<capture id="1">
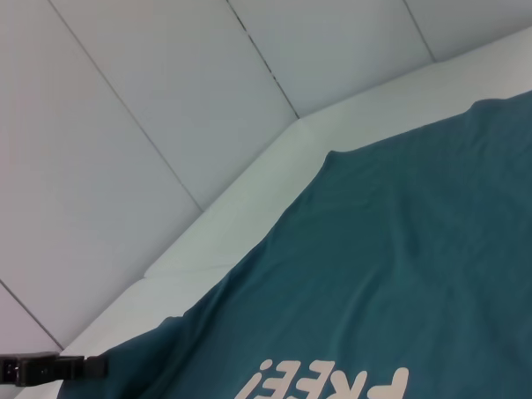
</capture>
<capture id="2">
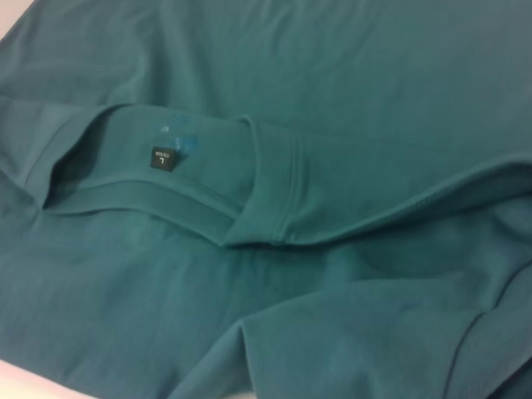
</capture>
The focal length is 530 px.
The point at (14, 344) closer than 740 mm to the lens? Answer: Yes.
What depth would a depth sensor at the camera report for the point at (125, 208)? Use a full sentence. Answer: From where the picture was taken, the point at (125, 208) is about 352 mm away.
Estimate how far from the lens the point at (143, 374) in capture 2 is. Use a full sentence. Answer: The point at (143, 374) in capture 2 lies at roughly 278 mm from the camera.
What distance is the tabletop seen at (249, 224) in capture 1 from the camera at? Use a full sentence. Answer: The tabletop seen at (249, 224) in capture 1 lies at roughly 892 mm from the camera.
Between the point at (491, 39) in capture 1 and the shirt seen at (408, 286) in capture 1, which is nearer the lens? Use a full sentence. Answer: Of the shirt seen at (408, 286) in capture 1 and the point at (491, 39) in capture 1, nearest the camera position is the shirt seen at (408, 286) in capture 1.
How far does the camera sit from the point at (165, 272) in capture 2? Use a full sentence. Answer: The range from the camera to the point at (165, 272) in capture 2 is 310 mm.
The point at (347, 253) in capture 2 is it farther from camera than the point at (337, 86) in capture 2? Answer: No.
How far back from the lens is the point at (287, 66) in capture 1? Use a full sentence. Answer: The distance from the camera to the point at (287, 66) in capture 1 is 1287 mm.
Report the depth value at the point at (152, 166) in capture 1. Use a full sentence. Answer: The point at (152, 166) in capture 1 has a depth from the camera of 1084 mm.
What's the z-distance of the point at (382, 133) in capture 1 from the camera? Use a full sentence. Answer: The point at (382, 133) in capture 1 appears at a camera distance of 882 mm.
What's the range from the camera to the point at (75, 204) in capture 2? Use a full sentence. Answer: The estimated depth of the point at (75, 204) in capture 2 from the camera is 368 mm.
